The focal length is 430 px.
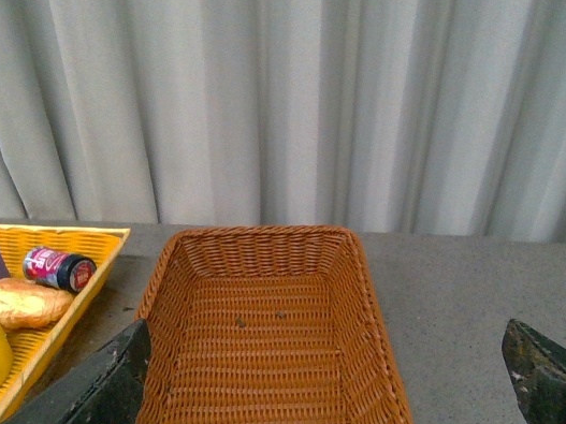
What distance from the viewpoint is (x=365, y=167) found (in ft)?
2.204

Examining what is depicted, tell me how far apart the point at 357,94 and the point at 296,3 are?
6.08 inches

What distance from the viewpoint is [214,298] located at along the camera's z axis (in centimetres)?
51.4

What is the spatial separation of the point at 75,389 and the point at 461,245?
0.659 metres

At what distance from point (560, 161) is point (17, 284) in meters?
0.729

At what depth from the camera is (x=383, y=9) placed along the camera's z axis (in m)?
0.571

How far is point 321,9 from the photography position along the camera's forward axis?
1.790 ft

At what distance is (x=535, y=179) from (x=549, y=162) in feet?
0.109

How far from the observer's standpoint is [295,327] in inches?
18.44

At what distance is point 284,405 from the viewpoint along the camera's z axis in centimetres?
37.8

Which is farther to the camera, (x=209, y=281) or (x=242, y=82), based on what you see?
(x=242, y=82)

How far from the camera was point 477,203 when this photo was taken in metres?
0.663

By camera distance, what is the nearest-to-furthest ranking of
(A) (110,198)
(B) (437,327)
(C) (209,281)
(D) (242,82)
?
1. (B) (437,327)
2. (C) (209,281)
3. (D) (242,82)
4. (A) (110,198)

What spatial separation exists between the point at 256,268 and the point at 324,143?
0.709 ft

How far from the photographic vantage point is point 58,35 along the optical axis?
0.553 metres

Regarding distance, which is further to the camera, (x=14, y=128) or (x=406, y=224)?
(x=406, y=224)

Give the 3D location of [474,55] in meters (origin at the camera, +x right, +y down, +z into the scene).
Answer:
(0.257, -0.211, 0.584)

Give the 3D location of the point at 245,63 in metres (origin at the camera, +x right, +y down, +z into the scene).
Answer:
(-0.050, -0.198, 0.583)

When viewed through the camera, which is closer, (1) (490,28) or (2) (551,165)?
(1) (490,28)

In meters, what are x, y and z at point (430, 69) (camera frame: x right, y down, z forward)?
(0.207, -0.200, 0.609)

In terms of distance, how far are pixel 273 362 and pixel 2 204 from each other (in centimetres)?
55.8

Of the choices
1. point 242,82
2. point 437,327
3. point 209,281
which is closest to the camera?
point 437,327

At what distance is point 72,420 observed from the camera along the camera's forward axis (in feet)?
0.229
